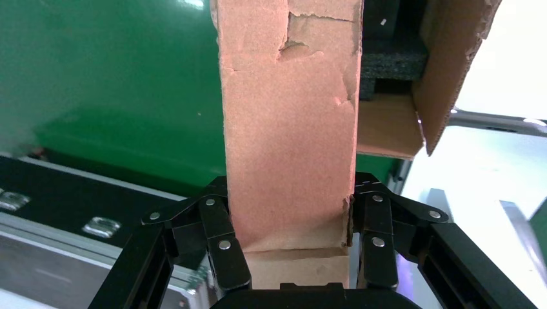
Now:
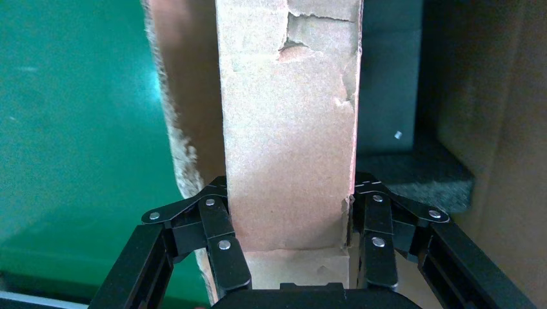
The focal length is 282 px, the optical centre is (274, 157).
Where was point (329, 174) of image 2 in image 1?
moved
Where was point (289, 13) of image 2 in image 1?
moved
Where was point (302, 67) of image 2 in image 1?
moved
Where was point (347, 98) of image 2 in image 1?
moved
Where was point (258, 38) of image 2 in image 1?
moved
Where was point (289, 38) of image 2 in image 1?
moved
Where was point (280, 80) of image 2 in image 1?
moved
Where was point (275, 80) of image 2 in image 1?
moved
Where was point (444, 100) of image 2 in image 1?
out of view
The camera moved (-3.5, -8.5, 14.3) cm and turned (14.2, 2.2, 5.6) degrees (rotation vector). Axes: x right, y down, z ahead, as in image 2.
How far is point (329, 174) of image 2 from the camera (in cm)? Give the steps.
Match in image 1: it moved, so can't triangulate
Depth: about 12.3 cm
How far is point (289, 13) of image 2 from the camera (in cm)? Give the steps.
Match in image 1: it moved, so can't triangulate
Depth: about 10.9 cm
